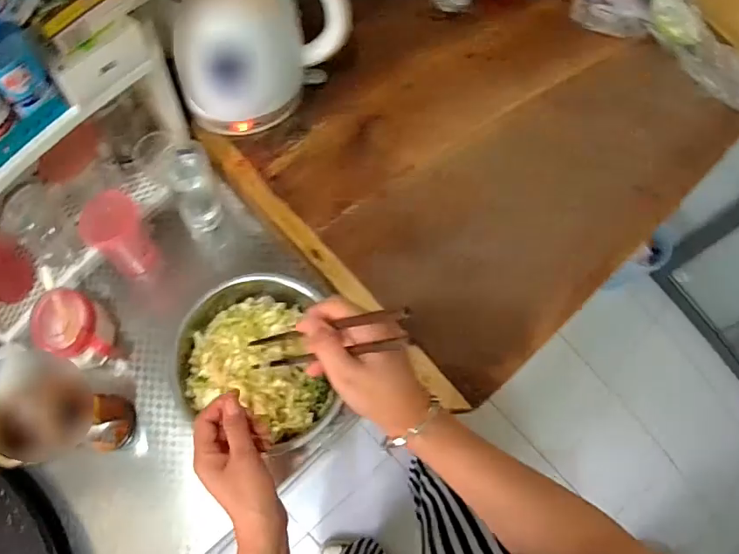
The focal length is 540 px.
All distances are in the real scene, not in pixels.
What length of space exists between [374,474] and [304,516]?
20.7 centimetres

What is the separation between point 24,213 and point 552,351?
4.398 feet

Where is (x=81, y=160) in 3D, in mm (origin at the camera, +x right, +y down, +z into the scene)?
(-395, -175, 655)

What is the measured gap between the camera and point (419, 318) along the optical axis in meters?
0.64

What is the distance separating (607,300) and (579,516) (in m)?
1.28

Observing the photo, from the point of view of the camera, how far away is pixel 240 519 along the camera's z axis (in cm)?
38.1

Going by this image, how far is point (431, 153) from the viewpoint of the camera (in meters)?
0.70

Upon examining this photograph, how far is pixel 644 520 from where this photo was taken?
1367 mm

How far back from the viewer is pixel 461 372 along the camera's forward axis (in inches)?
24.48

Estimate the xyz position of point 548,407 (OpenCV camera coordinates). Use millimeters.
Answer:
(514, 365, 1445)

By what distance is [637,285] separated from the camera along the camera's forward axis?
1.52 m

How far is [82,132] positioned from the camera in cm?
64.1

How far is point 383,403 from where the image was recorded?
0.39 meters

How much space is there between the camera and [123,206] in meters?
0.59

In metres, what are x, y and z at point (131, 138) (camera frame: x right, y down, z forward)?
(-0.329, -0.203, 0.680)
